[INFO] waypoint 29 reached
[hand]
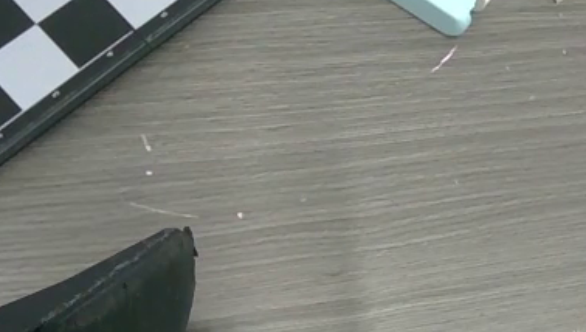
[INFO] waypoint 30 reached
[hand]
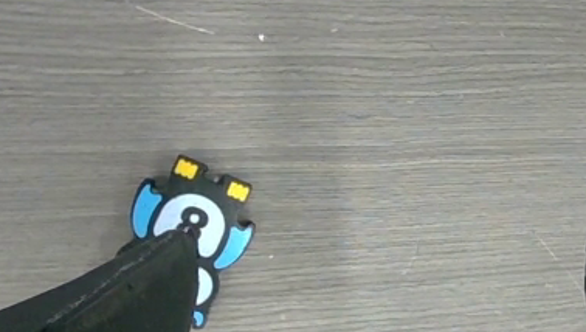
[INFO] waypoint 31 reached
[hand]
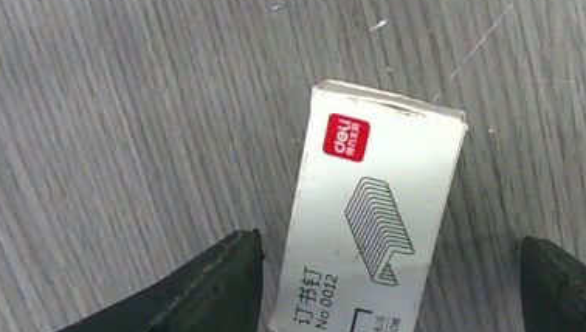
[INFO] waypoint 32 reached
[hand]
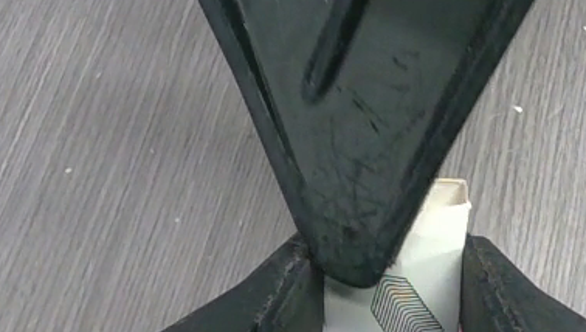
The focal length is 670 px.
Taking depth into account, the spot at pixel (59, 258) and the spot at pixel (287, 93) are 20.0 cm apart.
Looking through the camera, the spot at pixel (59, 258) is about 28.2 cm away.
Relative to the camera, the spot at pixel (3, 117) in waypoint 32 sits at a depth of 30.9 cm.
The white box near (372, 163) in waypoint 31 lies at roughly 13.3 cm from the camera.
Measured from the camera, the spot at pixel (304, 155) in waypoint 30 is 33.6 cm away.
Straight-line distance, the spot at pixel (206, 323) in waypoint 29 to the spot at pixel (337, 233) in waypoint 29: 8.6 cm.
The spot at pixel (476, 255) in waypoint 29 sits 38.4 cm from the camera.
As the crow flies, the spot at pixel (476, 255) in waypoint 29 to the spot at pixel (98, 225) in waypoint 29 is 21.2 cm.
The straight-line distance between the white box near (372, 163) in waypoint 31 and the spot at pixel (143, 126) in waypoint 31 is 5.7 cm.
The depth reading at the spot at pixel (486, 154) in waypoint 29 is 40.0 cm.
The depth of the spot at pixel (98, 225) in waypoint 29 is 38.2 cm.
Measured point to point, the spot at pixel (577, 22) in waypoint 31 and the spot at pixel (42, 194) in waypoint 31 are 12.8 cm apart.
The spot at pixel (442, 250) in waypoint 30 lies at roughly 34.1 cm from the camera.
